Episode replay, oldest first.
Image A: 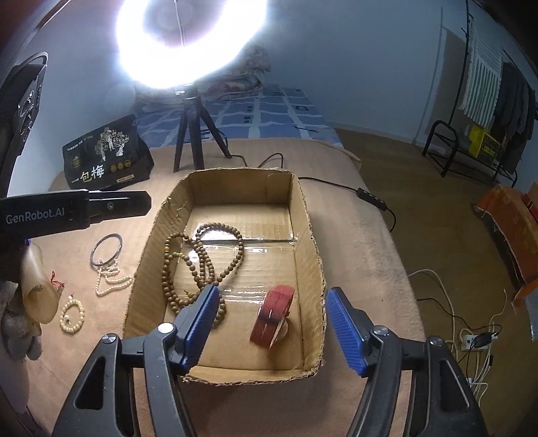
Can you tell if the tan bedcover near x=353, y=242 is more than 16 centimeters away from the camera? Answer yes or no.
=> Yes
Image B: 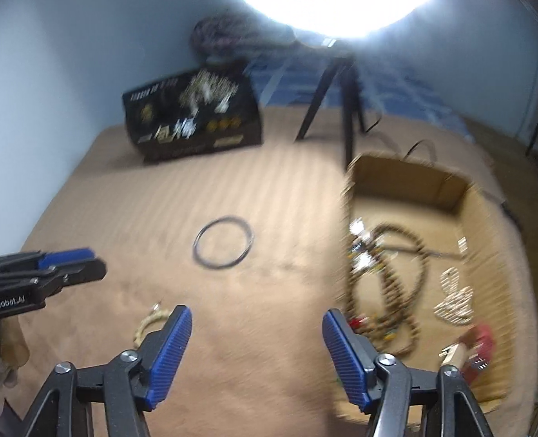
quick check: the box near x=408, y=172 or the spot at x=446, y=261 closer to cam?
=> The spot at x=446, y=261
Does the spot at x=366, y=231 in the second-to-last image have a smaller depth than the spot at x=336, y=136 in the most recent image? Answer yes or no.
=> Yes
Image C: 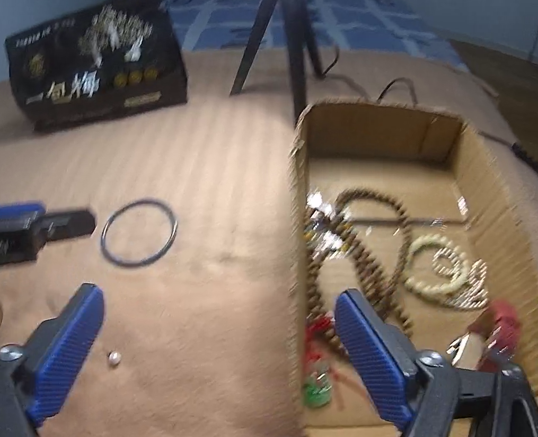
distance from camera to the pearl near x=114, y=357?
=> Approx. 20.3 centimeters
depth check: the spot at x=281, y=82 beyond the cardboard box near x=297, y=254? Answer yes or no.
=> Yes
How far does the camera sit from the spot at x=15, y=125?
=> Approx. 39.0 centimeters
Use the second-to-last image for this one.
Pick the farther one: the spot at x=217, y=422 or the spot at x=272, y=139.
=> The spot at x=272, y=139
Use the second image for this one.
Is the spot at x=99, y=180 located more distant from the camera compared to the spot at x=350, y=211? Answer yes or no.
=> Yes
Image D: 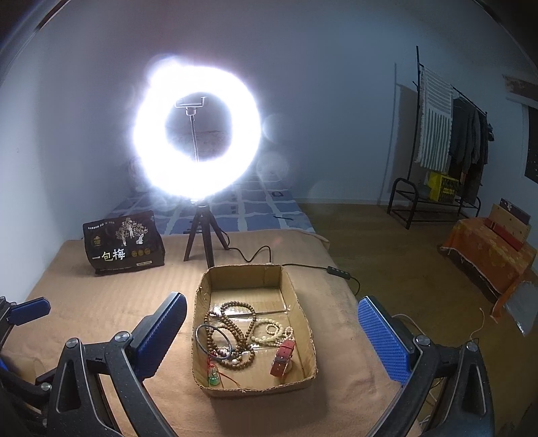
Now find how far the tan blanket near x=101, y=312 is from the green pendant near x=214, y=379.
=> Approx. 31.9 centimeters
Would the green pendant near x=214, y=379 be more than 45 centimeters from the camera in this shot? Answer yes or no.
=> No
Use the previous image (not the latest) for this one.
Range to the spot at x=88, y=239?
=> Approx. 26.7 centimeters
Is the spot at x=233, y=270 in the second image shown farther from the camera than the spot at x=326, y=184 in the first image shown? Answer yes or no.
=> No
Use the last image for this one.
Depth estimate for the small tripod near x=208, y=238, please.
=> Approx. 48.1 centimeters
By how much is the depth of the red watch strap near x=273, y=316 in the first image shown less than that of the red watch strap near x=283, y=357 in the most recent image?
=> 10.0 centimeters
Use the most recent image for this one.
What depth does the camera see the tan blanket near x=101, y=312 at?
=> Approx. 33.5 centimeters
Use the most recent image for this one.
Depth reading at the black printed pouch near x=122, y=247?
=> Approx. 45.4 centimeters
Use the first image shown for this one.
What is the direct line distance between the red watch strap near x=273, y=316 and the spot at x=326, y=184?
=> Approx. 30.1 centimeters
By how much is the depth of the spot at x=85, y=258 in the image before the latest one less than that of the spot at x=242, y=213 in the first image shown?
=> 5.7 centimeters
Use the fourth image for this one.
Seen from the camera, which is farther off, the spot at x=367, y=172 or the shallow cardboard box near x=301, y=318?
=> The spot at x=367, y=172
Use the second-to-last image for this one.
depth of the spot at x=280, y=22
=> Approx. 60.6 centimeters
